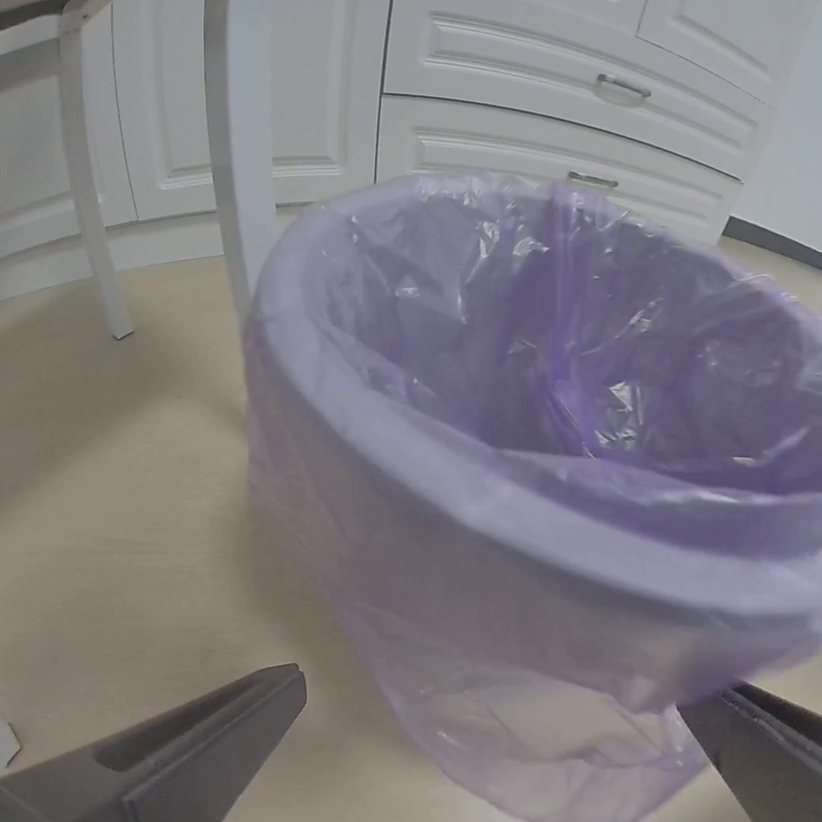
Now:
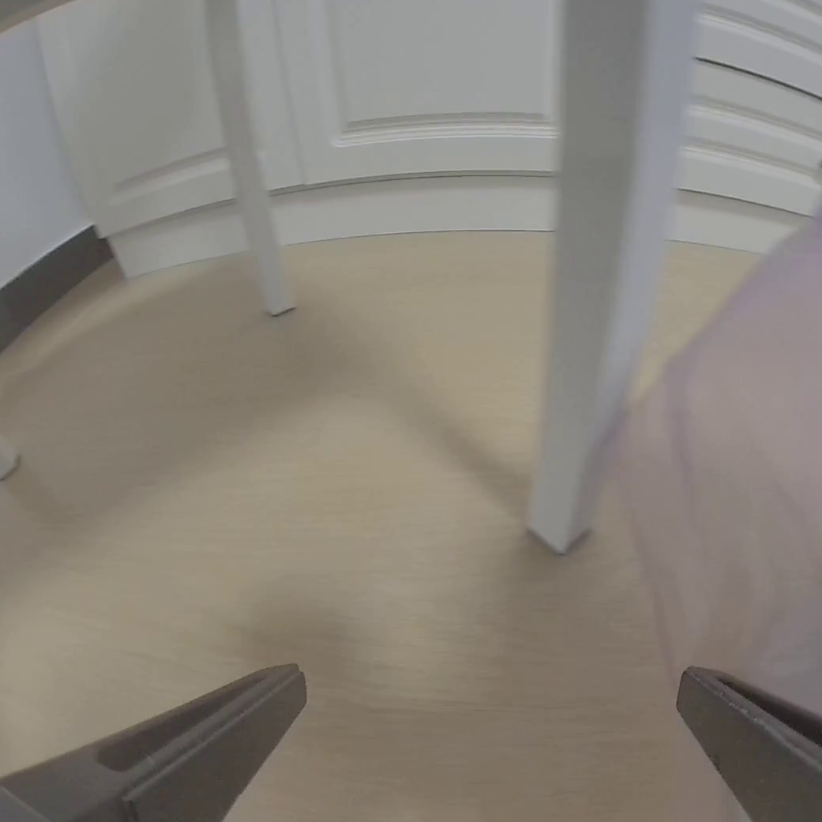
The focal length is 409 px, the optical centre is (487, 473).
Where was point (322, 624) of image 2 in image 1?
[164, 528]
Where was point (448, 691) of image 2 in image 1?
[230, 549]
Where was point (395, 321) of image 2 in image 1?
[206, 339]
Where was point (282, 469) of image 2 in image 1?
[134, 449]
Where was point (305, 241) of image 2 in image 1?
[138, 266]
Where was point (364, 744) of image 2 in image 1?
[188, 582]
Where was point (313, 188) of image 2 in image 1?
[143, 222]
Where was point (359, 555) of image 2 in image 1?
[183, 490]
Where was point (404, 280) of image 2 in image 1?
[215, 303]
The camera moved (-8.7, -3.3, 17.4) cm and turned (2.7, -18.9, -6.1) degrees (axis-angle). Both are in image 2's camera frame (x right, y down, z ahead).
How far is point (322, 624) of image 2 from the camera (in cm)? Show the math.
Same point in image 1: (164, 528)
Lens distortion: too large to triangulate
Depth ≈ 17.7 cm
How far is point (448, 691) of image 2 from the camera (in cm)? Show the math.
Same point in image 1: (230, 549)
Lens distortion: too large to triangulate
Depth ≈ 15.8 cm
